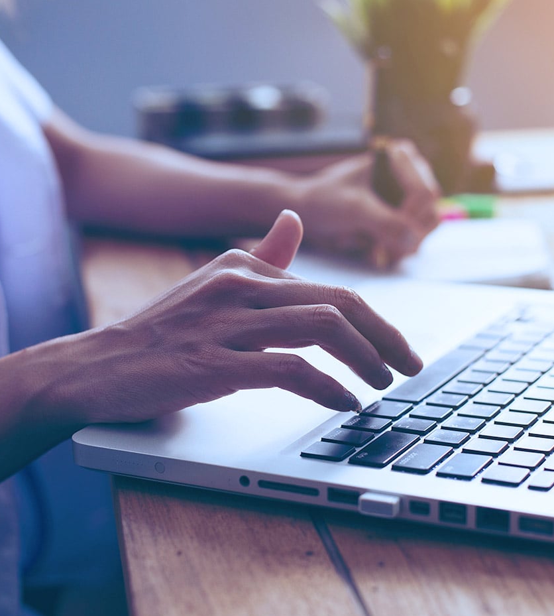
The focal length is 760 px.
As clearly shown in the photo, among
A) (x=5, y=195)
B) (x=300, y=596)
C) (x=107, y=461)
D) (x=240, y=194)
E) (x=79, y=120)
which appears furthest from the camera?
(x=79, y=120)

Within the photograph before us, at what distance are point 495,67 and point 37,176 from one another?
177cm

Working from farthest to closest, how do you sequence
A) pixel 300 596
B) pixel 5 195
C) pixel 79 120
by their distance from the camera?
pixel 79 120 > pixel 5 195 > pixel 300 596

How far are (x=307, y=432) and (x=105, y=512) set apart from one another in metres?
0.58

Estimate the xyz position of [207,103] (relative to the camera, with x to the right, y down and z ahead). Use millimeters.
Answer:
(-127, -372, 1383)

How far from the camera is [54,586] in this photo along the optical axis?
36.8 inches

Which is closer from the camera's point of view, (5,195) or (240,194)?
(5,195)

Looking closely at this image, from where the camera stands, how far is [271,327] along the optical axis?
17.1 inches

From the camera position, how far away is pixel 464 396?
44cm

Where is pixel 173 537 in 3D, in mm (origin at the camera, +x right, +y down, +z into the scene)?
(-50, 111, 367)

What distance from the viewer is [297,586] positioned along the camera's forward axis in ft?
1.08

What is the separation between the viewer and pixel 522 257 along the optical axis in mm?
786

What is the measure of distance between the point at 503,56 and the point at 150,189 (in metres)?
1.61

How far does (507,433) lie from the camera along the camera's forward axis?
1.28 feet

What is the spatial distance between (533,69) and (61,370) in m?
2.15

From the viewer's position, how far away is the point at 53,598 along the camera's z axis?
0.97 meters

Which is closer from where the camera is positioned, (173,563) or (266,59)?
(173,563)

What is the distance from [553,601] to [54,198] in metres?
0.74

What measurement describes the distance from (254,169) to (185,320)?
2.47ft

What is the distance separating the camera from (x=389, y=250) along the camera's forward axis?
0.82 metres

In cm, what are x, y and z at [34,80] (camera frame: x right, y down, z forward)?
(-65, -61, 205)

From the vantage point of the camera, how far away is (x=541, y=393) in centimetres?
44

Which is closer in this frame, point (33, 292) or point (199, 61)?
point (33, 292)
